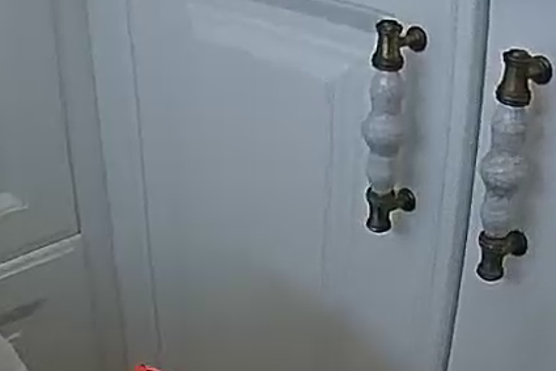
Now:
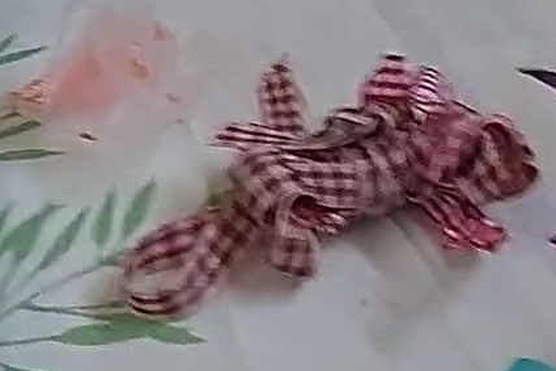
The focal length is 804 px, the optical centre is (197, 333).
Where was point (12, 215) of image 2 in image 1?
out of view
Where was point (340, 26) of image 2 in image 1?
out of view
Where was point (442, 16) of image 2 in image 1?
out of view
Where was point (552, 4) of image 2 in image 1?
out of view
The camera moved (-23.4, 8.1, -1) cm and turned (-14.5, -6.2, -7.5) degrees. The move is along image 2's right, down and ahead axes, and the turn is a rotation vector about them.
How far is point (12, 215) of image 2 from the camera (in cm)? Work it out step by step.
In image 1: out of view, so can't triangulate
Depth by eye ~ 19.3 cm
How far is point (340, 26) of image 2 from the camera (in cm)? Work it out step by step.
In image 1: out of view, so can't triangulate
Depth by eye ~ 25.0 cm
